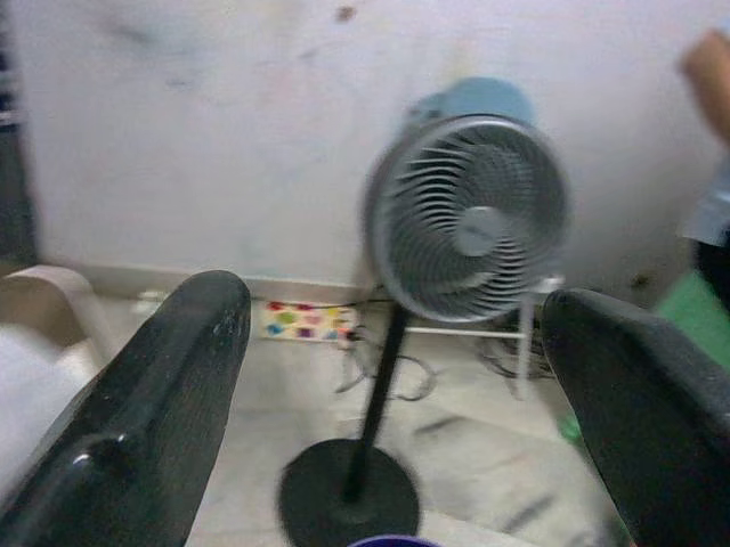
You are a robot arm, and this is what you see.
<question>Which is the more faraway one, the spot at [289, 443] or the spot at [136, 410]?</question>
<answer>The spot at [289, 443].</answer>
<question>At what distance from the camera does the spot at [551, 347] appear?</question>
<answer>About 10 cm.</answer>
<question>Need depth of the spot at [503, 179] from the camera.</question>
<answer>About 54 cm.</answer>
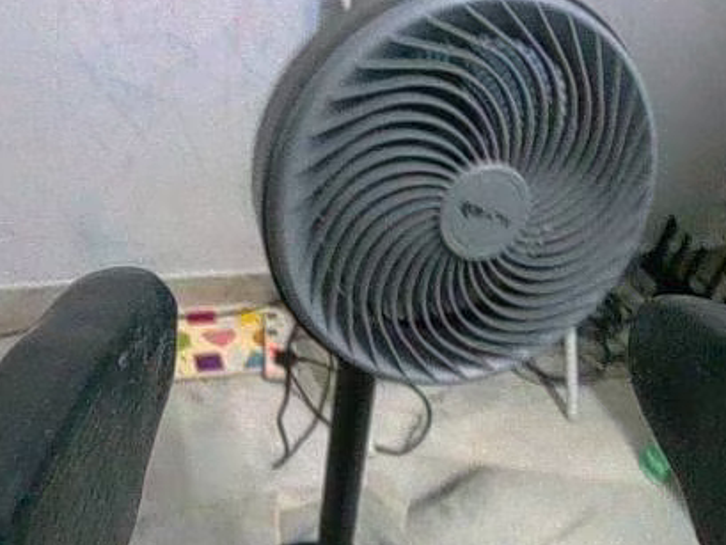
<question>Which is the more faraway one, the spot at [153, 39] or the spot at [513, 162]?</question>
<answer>The spot at [153, 39].</answer>
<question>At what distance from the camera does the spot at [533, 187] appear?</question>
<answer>About 45 cm.</answer>
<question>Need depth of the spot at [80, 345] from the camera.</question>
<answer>About 8 cm.</answer>
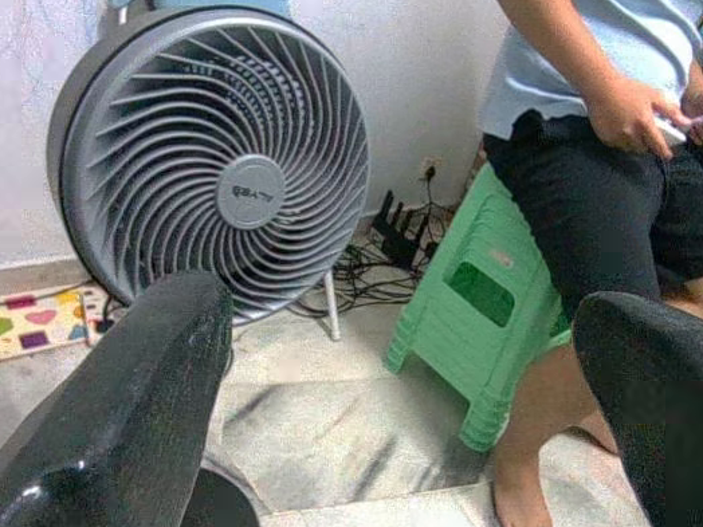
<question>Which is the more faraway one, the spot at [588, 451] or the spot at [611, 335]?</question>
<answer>The spot at [588, 451].</answer>
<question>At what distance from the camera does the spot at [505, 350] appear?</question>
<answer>About 106 cm.</answer>
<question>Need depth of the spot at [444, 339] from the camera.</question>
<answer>About 117 cm.</answer>
